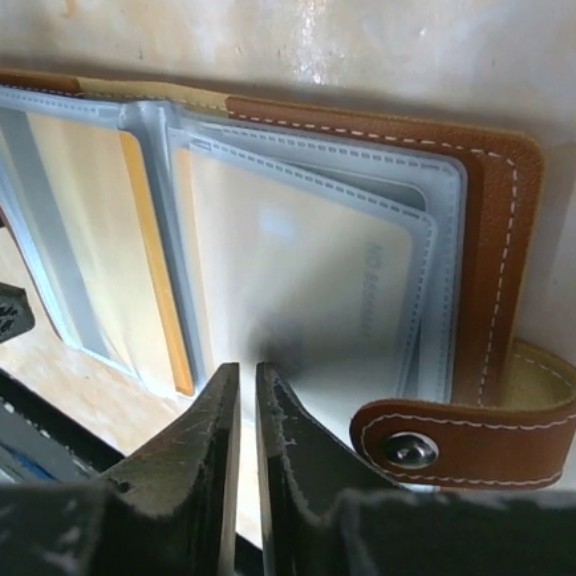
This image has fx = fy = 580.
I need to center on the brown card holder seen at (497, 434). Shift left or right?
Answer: Right
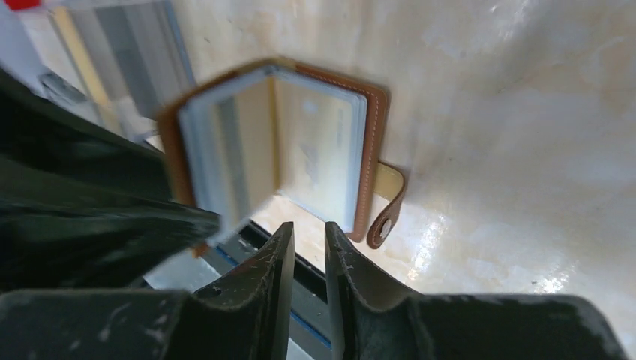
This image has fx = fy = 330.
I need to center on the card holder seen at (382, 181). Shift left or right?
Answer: Right
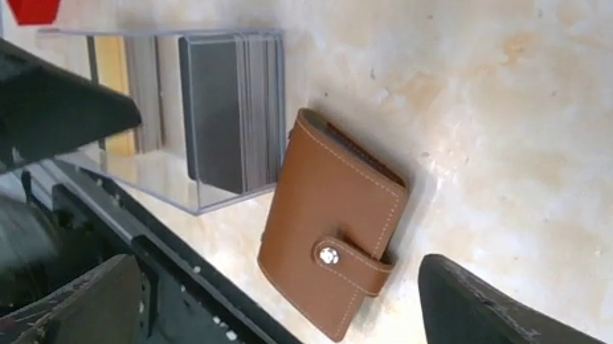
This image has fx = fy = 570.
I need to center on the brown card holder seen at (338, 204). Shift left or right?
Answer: Right
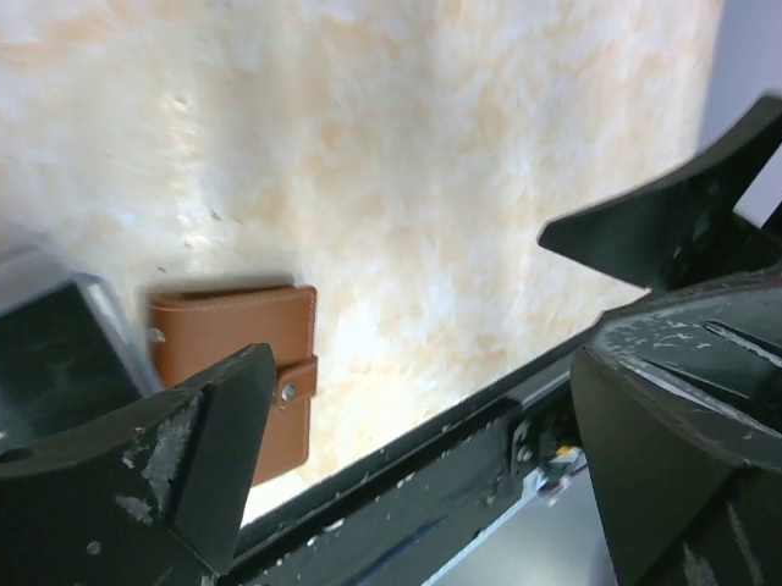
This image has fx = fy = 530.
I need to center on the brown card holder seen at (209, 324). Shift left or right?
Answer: Left
